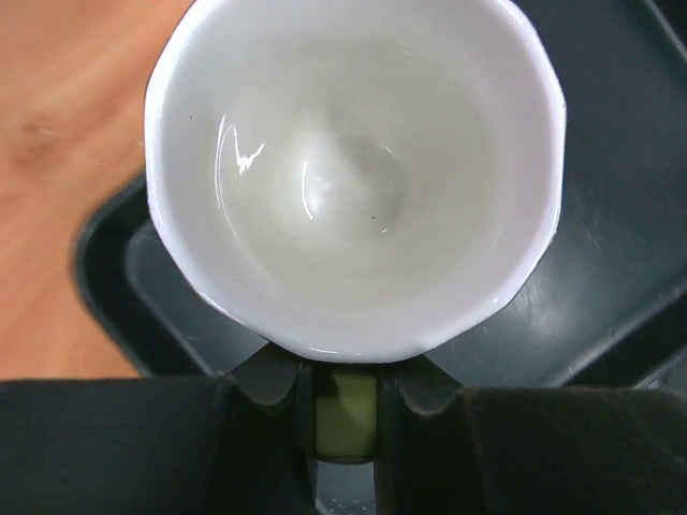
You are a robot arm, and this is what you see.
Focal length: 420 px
Seen from the camera, point x=523, y=94 lies at a depth of 0.087 metres.
In this image, the depth of point x=43, y=193 is roughly 0.221 metres.
Measured point to point, point x=43, y=193 and point x=165, y=314 are 0.091 metres apart.
In camera coordinates, point x=656, y=199 has a depth of 0.228 metres.
